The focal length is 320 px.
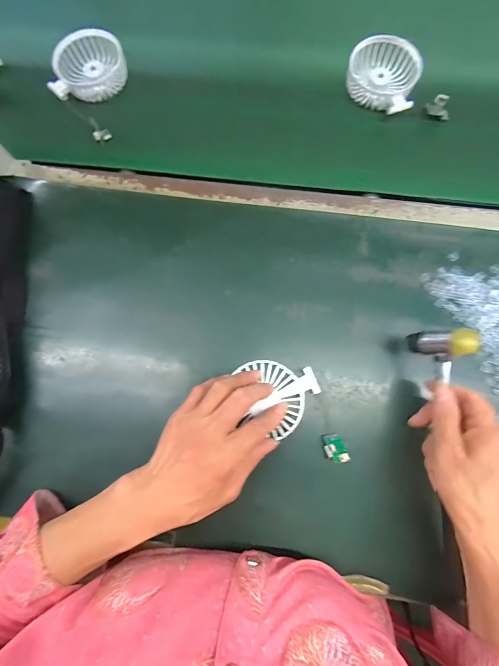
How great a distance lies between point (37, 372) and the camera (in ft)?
1.19

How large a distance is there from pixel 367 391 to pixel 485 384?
0.13 meters

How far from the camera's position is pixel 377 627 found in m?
0.26

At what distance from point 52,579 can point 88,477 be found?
0.11 metres

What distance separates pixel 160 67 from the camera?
50.0cm

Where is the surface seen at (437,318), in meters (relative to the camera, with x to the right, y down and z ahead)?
(0.218, -0.017, 0.367)

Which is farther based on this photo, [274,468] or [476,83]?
[476,83]

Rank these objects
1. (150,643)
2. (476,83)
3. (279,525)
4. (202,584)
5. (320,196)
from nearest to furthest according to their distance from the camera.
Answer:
(150,643), (202,584), (279,525), (320,196), (476,83)

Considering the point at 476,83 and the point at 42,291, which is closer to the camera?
the point at 42,291

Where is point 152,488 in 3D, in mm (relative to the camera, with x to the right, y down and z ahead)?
(-82, 132, 268)

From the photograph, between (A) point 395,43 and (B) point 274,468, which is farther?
(A) point 395,43

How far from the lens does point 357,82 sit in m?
0.41

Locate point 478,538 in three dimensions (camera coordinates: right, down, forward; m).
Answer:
(0.178, 0.159, 0.245)

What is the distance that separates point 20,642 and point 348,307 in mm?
408

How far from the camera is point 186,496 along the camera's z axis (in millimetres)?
258

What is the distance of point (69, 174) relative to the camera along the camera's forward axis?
412mm

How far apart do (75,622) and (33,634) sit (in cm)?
2.9

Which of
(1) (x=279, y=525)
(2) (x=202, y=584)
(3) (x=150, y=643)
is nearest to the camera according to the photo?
(3) (x=150, y=643)

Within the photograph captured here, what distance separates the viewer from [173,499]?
260 millimetres

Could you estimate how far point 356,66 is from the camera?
41.0cm

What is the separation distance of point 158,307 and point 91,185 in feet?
0.62

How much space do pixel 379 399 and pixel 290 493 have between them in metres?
0.14

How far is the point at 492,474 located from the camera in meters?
0.25
